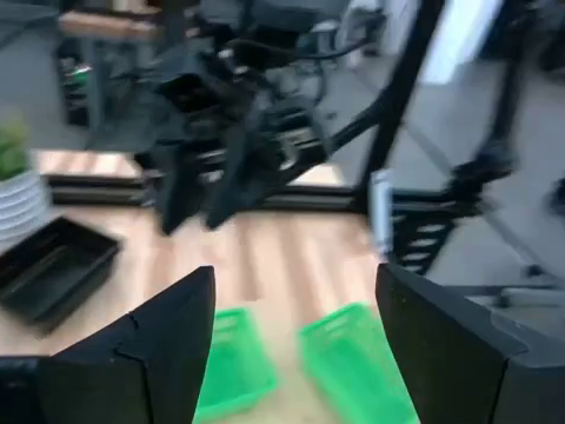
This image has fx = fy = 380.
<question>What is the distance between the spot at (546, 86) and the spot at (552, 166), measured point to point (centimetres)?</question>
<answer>Looks like 239.6 centimetres.</answer>
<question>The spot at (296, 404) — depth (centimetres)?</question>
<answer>Maybe 45.4 centimetres.</answer>
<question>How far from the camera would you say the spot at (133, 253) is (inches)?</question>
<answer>Estimated at 23.5 inches.</answer>
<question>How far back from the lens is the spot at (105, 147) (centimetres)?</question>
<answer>I'd say 225.5 centimetres.</answer>
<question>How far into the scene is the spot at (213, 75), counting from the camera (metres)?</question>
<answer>Approximately 0.295 metres.</answer>
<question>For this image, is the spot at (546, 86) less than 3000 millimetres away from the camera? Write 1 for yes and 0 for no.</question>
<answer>0</answer>
